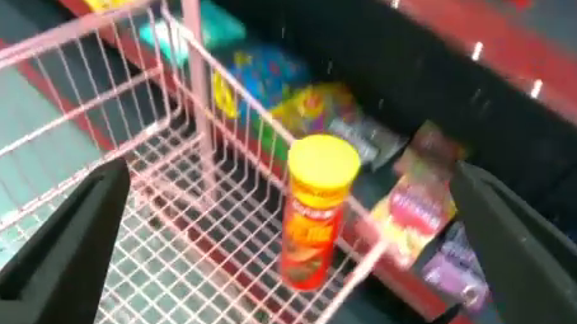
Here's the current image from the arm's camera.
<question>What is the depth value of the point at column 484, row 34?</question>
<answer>450 mm</answer>
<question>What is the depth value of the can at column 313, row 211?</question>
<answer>424 mm</answer>
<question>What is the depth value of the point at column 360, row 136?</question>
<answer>872 mm</answer>
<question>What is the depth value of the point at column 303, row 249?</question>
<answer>473 mm</answer>
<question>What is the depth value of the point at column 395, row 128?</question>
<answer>940 mm</answer>
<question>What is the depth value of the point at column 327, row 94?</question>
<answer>916 mm</answer>
